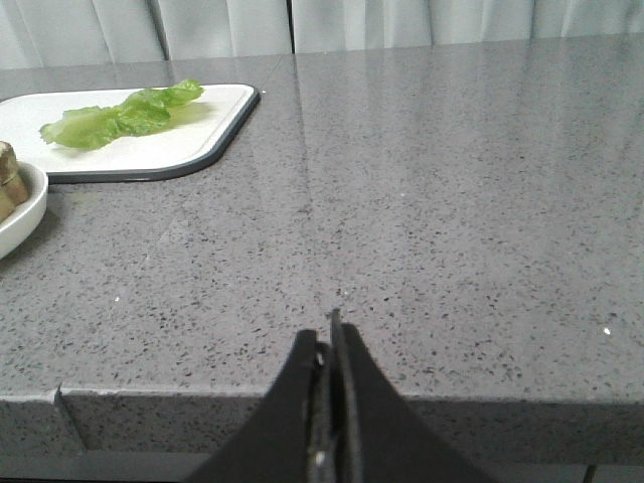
1. camera to the spot at pixel (83, 399) distance pls
Answer in mm. Leave out the unit.
201
2. I need to know: is the spot at pixel (488, 193) nearer the camera than the spot at pixel (60, 342) is? Yes or no?
No.
3. Could you work out the distance between the spot at pixel (352, 412) and the spot at pixel (60, 342), in mm? Leave out the unit.
191
4. Please tell me the depth of the spot at pixel (496, 27) as seen from the camera. Answer in mm. Leave out the unit.
694
